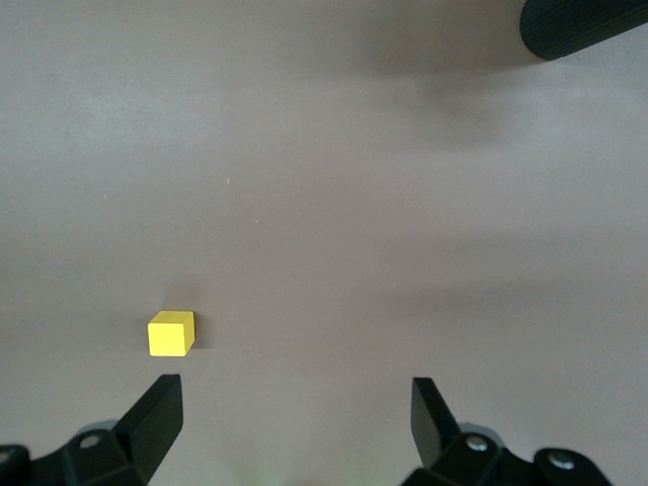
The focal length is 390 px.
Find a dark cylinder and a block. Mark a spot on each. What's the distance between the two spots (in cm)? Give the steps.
Dark cylinder: pixel (557, 27), depth: about 44.4 cm
Block: pixel (172, 331), depth: about 54.1 cm
Gap across the image: about 60.3 cm
Depth gap = 54.1 - 44.4 = 9.7 cm
Straight-line distance = sqrt(gap across the image^2 + depth gap^2) = sqrt(60.3^2 + 9.7^2) = 61.1 cm
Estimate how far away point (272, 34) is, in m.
0.508
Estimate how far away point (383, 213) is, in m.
0.562
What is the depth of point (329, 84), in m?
0.523
